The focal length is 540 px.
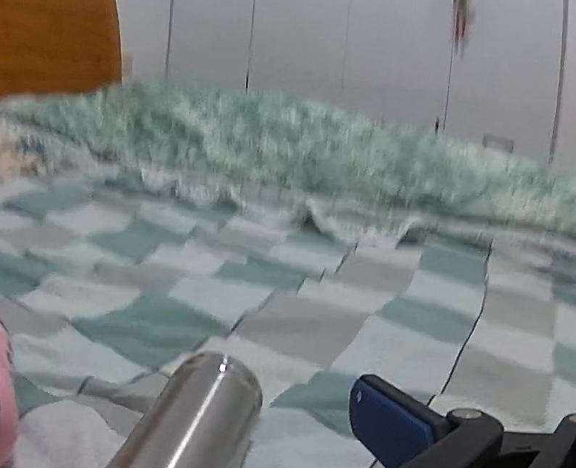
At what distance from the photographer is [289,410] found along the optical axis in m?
0.384

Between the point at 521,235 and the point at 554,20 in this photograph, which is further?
the point at 554,20

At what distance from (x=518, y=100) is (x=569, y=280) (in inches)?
53.39

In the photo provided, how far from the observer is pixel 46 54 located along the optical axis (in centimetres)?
165.4

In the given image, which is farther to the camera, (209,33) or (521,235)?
(209,33)

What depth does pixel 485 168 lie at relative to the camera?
36.36 inches

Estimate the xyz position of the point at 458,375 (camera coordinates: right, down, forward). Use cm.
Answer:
(16.1, 12.6, 46.9)

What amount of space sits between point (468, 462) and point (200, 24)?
2.508m

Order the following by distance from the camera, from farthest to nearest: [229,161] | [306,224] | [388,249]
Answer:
[229,161] > [306,224] > [388,249]

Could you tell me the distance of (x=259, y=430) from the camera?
355mm

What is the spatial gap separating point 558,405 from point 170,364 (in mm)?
352

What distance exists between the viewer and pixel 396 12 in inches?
78.47

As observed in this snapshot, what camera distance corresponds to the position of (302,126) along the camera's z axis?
3.787 ft

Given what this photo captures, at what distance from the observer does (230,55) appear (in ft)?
7.600

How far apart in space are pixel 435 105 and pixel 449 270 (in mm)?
1420

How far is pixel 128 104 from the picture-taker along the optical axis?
1249mm

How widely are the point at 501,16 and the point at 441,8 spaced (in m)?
0.244

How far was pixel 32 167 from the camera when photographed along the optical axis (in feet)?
3.182

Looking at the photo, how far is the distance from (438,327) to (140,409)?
1.128 feet

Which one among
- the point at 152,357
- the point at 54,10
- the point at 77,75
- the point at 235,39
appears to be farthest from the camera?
the point at 235,39

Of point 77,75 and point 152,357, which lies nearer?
point 152,357

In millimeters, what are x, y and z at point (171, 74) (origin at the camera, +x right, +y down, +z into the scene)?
(-538, -764, 2457)

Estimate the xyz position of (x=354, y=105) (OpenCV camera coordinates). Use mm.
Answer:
(279, -513, 2139)
